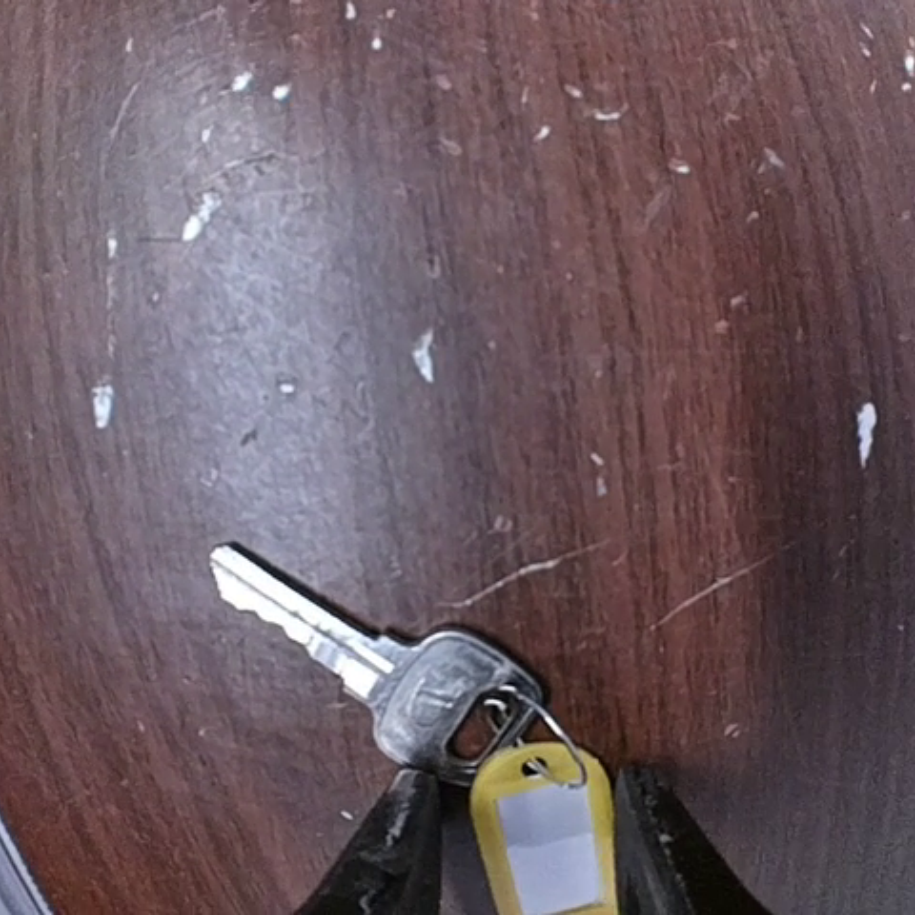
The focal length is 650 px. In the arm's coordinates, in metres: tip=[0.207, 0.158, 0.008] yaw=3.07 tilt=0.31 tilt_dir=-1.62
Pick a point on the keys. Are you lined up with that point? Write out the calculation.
Keys: pixel (441, 696)
Going straight down, the gripper lands at: (525, 799)
Error right in the image ≈ -0.012 m
Error up in the image ≈ 0.019 m
Image right, in the arm's axes = (cos(yaw), sin(yaw)) = (cos(3.07), sin(3.07)) = (-0.997, 0.072)
Image up, in the arm's axes = (-sin(yaw), cos(yaw)) = (-0.072, -0.997)
Move = error right · image right + error up · image up = -0.012 · (-0.997, 0.072) + 0.019 · (-0.072, -0.997) = (0.011, -0.020) m
Goal = tip + move = (0.207, 0.158) + (0.011, -0.020) = (0.218, 0.138) m
Distance to move = √(0.011² + (-0.020)²) = 0.023 m
Lined up (within 0.02 m)? 0.023 ≥ 0.02, so no
